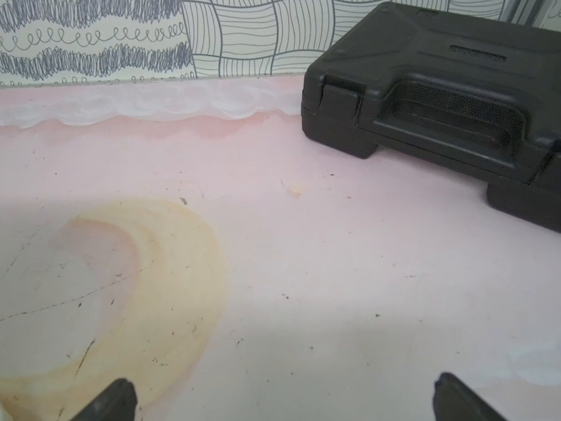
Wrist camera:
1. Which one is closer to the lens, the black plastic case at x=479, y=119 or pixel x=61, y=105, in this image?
The black plastic case at x=479, y=119 is closer.
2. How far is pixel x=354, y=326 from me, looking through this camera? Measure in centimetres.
18.3 cm from the camera.
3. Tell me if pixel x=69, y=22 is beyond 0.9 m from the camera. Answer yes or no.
no
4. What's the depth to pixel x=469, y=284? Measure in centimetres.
Estimated at 19.9 cm.
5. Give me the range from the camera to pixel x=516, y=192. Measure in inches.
Maybe 8.6 in.
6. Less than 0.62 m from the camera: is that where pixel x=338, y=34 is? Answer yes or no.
yes
